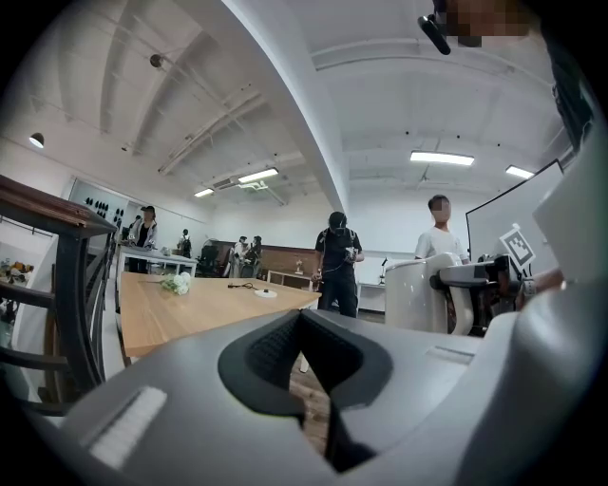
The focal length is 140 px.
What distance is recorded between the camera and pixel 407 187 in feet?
10.82

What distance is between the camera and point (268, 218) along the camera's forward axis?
502.0 cm

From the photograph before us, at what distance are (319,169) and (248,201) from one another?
15.005ft

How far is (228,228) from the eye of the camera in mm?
5771

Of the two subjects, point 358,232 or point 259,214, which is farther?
point 259,214

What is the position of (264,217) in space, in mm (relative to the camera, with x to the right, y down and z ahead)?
(-1307, -832, 5104)

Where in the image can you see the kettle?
[416,294]

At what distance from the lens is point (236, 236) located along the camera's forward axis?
5486mm

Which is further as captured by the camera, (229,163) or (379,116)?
(229,163)

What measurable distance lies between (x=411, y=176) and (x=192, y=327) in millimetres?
4576

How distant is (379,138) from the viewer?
239.0 cm

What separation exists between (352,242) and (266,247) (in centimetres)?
363.9

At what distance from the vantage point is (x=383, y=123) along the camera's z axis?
6.713 ft

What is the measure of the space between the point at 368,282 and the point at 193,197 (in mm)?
7450

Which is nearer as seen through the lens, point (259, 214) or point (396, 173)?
point (396, 173)

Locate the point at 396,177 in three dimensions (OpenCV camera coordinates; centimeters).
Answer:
(245.2, -160.0, 308.2)

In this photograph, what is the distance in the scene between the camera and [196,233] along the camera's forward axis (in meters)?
5.64

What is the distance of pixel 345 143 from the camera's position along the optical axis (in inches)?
104.95
